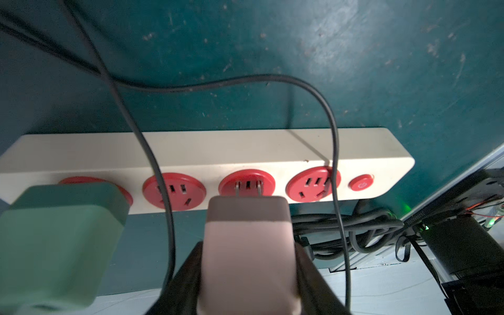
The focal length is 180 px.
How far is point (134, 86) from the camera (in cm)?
8.5
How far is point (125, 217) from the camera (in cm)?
9.8
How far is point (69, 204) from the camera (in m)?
0.077
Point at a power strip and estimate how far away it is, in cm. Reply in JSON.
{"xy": [206, 151], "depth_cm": 10.0}
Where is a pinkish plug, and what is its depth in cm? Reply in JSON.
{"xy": [247, 237], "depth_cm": 7.8}
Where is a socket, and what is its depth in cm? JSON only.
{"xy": [247, 177], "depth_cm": 10.1}
